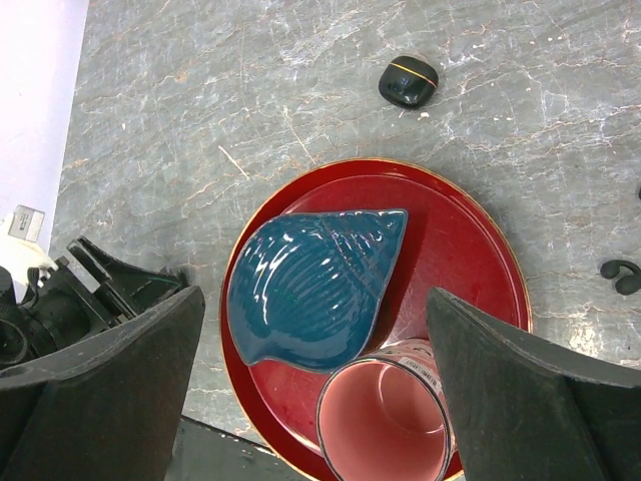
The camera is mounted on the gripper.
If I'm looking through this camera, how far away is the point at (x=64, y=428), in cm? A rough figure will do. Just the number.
7

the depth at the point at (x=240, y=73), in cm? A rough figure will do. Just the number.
49

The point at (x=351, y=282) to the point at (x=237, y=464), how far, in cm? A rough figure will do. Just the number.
24

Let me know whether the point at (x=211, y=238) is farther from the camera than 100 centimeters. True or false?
false

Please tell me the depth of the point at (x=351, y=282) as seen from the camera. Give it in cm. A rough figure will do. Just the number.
36

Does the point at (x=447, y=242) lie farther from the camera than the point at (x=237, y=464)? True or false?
false

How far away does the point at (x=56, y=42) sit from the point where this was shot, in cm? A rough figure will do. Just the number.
70

